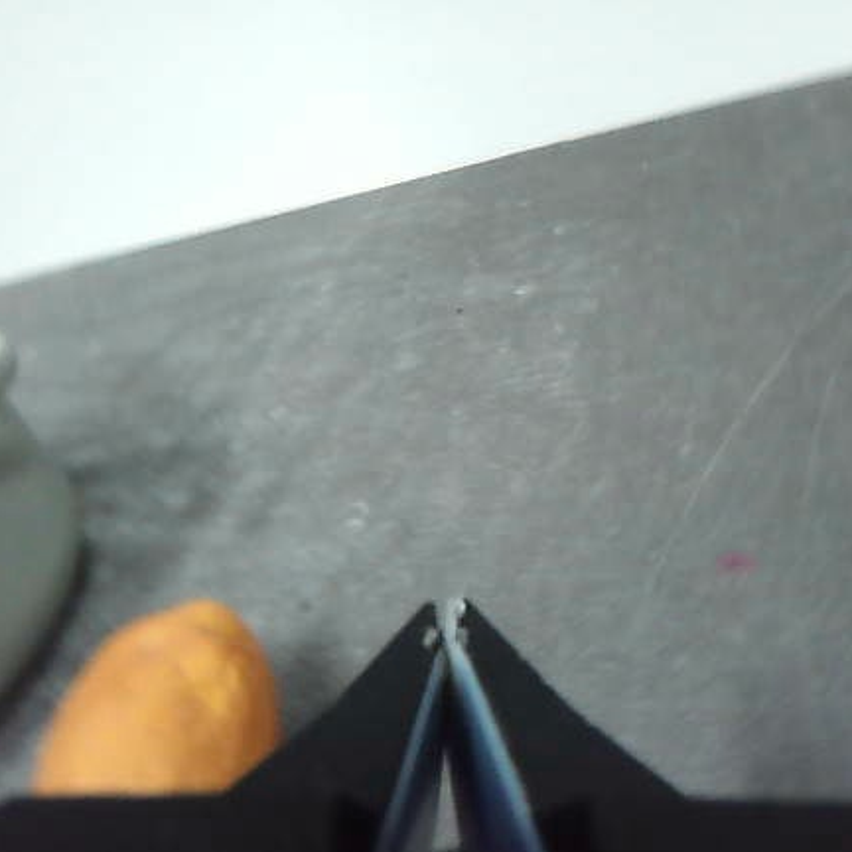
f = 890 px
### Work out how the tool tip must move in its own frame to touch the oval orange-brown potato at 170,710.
68 mm left, then 67 mm down, then 67 mm forward

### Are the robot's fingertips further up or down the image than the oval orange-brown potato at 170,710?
up

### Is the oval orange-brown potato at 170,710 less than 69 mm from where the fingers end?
no

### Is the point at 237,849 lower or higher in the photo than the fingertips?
lower

